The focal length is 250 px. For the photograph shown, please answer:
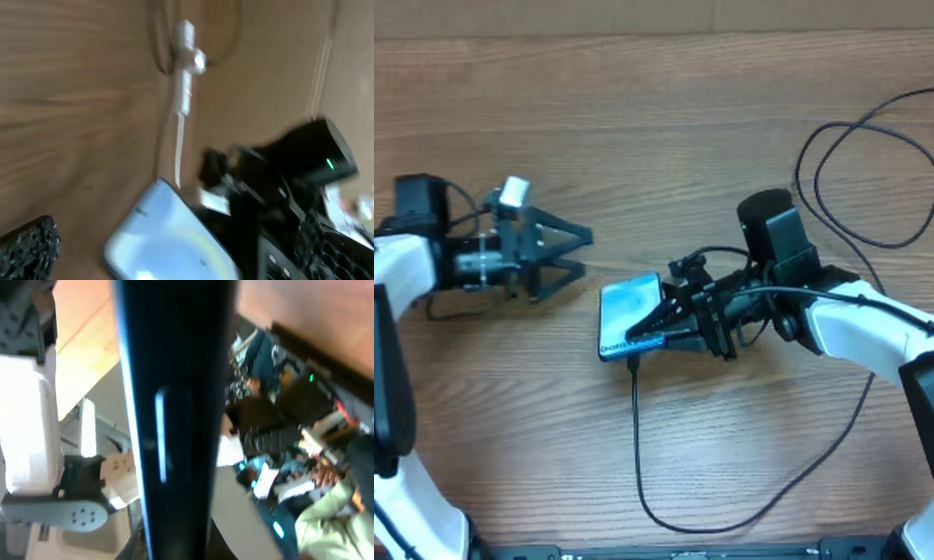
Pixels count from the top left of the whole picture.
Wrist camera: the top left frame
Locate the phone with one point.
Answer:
(167,245)

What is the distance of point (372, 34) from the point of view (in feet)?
2.821

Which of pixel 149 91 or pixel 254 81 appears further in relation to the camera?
pixel 254 81

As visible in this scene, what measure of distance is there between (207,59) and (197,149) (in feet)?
1.172

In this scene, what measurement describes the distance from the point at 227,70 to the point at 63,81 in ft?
2.686

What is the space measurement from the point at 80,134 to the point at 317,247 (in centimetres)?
19.9

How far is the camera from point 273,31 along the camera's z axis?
35.25 inches

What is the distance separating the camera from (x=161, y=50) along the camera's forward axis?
438 mm

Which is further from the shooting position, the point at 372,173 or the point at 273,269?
the point at 372,173

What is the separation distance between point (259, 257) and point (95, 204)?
16.9 cm

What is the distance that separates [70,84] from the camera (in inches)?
7.92

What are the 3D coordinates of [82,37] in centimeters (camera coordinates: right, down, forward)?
(-8.8, -8.7, 21.0)

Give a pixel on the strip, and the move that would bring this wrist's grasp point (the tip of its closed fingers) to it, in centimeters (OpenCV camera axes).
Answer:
(184, 66), offset (-0.4, -19.6, 46.5)

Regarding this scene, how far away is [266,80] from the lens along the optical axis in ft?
3.086

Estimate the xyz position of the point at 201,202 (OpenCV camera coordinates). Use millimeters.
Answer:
(11, 47, 192)

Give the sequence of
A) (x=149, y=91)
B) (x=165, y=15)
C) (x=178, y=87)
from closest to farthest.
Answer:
(x=149, y=91) → (x=165, y=15) → (x=178, y=87)

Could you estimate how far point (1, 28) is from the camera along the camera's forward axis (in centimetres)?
13.6

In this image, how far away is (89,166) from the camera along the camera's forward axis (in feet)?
0.798

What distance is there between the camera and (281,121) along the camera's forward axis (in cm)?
97.6
